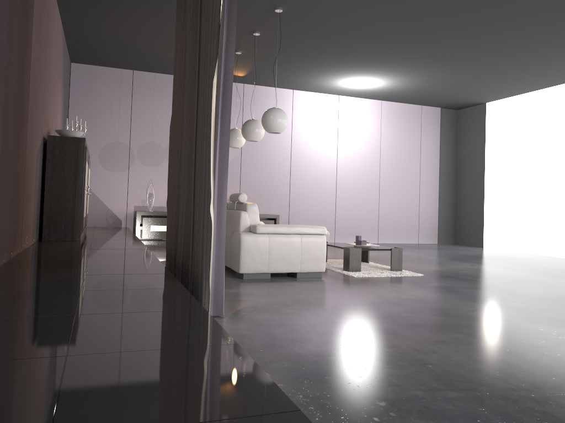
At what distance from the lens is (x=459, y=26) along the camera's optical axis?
5967 millimetres

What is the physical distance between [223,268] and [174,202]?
1099mm

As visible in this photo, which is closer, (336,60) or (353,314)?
(353,314)

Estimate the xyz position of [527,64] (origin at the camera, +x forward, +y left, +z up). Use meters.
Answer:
(7.40, -3.71, 1.87)

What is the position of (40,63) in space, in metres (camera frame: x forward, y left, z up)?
(4.50, 2.23, 1.14)

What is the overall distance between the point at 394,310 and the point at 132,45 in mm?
5550

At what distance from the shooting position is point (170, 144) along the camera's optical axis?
445cm

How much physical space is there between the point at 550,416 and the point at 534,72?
23.9ft

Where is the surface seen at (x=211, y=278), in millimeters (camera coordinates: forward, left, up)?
(2655, 388, -495)

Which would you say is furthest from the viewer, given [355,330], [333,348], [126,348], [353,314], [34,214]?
[34,214]

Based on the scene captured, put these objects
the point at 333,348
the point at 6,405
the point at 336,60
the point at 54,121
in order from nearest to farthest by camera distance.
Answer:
the point at 6,405 < the point at 333,348 < the point at 54,121 < the point at 336,60

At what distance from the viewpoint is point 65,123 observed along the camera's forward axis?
7.67m

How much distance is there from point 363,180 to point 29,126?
7.12 metres

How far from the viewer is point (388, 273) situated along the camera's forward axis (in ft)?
17.9

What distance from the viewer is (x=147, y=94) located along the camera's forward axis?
28.2 feet

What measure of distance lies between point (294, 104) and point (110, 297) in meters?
7.72

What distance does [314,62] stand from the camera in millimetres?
7685

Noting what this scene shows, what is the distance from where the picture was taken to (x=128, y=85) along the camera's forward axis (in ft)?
27.8

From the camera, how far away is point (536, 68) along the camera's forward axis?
757 centimetres

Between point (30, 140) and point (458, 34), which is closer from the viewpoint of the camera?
point (30, 140)

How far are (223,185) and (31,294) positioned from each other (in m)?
1.31

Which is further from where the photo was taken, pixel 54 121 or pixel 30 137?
pixel 54 121

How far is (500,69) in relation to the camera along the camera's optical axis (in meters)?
7.70
